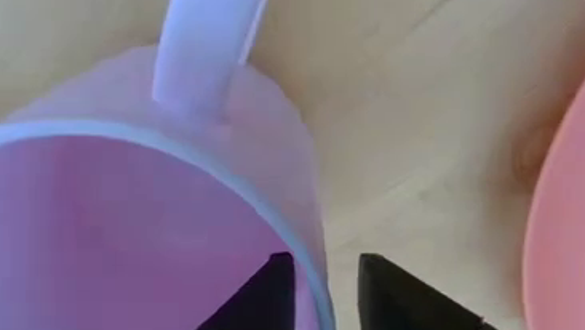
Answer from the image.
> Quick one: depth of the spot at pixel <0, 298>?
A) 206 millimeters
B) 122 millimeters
B) 122 millimeters
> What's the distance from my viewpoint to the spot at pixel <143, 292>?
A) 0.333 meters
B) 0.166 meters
B) 0.166 meters
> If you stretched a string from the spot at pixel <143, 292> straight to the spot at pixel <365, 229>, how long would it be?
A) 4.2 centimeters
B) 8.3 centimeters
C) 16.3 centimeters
B) 8.3 centimeters
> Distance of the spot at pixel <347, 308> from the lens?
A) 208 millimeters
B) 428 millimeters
A) 208 millimeters
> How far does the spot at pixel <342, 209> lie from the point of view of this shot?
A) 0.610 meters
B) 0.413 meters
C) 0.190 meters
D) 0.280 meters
C) 0.190 meters
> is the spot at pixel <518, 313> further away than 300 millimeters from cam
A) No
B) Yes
A) No
